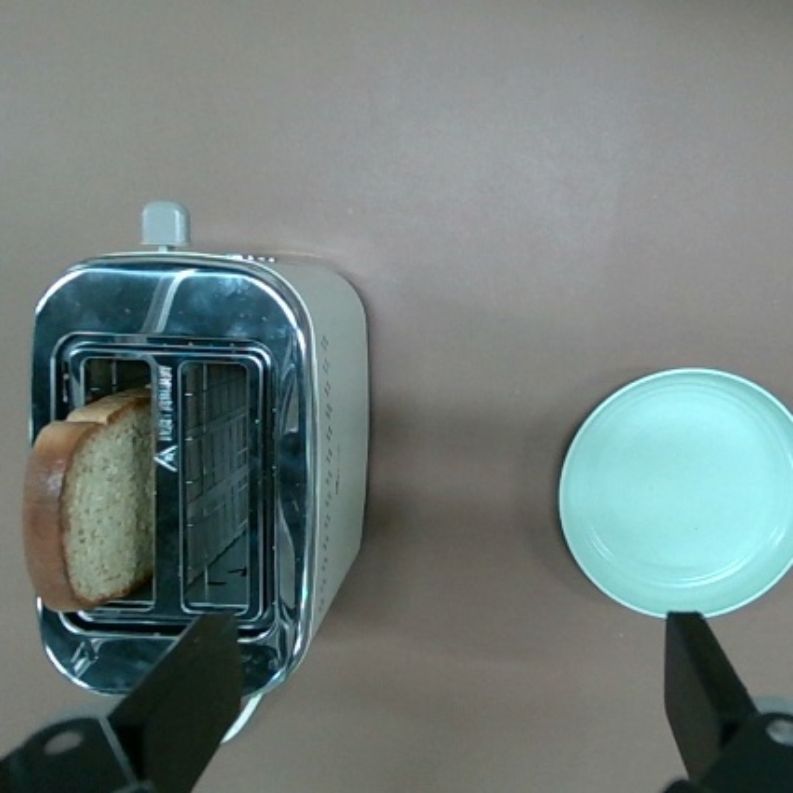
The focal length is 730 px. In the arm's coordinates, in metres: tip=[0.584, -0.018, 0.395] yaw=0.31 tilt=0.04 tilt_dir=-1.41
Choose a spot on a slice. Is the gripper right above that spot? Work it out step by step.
Slice: at (90, 471)
Where the gripper would land: (491, 365)
Error right in the picture ~ -0.196 m
Error up in the picture ~ -0.018 m
Picture right, in the arm's axes = (cos(yaw), sin(yaw)) = (cos(0.31), sin(0.31)) = (0.952, 0.305)
Picture up, in the arm's axes = (-sin(yaw), cos(yaw)) = (-0.305, 0.952)
Move = error right * picture right + error up * picture up = -0.196 * (0.952, 0.305) + (-0.018) * (-0.305, 0.952) = (-0.181, -0.077) m
New position = tip + move = (0.584, -0.018) + (-0.181, -0.077) = (0.403, -0.095) m
Distance to move = sqrt((-0.181)**2 + (-0.077)**2) = 0.197 m
Lined up (within 0.02 m)? 0.197 >= 0.02, so no
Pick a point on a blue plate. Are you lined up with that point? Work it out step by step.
Blue plate: at (687, 476)
Where the gripper would land: (491, 365)
Error right in the picture ~ 0.153 m
Error up in the picture ~ -0.091 m
Picture right, in the arm's axes = (cos(yaw), sin(yaw)) = (cos(0.31), sin(0.31)) = (0.952, 0.305)
Picture up, in the arm's axes = (-sin(yaw), cos(yaw)) = (-0.305, 0.952)
Move = error right * picture right + error up * picture up = 0.153 * (0.952, 0.305) + (-0.091) * (-0.305, 0.952) = (0.173, -0.040) m
New position = tip + move = (0.584, -0.018) + (0.173, -0.040) = (0.757, -0.058) m
Distance to move = sqrt(0.173**2 + (-0.040)**2) = 0.178 m
Lined up (within 0.02 m)? 0.178 >= 0.02, so no
